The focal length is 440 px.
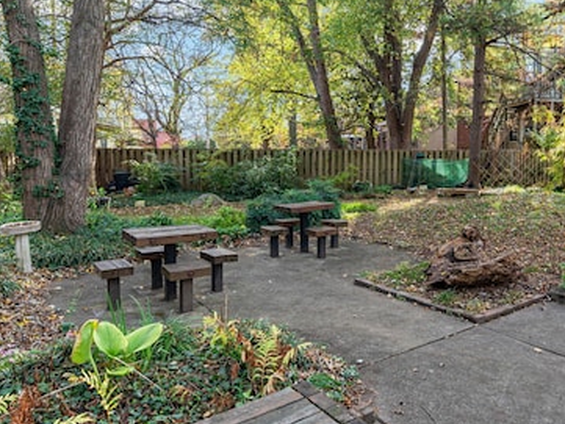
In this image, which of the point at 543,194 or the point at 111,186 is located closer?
the point at 543,194

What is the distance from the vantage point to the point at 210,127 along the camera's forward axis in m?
21.0

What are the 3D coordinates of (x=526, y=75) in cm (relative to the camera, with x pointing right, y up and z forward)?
(852, 475, 1365)

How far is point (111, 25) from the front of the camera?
10112mm

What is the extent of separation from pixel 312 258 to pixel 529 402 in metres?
3.88

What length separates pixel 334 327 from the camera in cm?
367

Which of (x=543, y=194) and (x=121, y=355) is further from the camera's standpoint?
(x=543, y=194)

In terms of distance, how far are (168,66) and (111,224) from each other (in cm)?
532

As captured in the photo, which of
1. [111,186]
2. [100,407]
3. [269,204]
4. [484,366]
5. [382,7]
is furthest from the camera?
[111,186]

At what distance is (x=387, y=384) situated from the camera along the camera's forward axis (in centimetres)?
272

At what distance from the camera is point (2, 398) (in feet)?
7.16

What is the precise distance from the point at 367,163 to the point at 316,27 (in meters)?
4.41

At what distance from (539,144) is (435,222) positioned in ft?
18.6

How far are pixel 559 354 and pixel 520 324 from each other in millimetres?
551

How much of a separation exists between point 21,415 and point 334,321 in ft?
7.58

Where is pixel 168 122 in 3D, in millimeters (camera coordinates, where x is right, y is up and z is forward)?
(-4252, 3566, 17953)

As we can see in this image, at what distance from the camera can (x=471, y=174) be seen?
33.7ft

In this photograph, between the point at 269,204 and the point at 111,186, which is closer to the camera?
the point at 269,204

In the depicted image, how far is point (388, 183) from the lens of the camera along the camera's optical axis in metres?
13.7

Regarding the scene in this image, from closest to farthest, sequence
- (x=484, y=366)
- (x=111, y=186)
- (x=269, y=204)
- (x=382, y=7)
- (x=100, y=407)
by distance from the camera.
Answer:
(x=100, y=407), (x=484, y=366), (x=269, y=204), (x=382, y=7), (x=111, y=186)

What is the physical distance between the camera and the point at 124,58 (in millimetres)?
10277

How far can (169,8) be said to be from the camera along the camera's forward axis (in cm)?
919

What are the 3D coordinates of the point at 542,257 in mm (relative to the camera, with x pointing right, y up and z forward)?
(3244, -577, 5055)
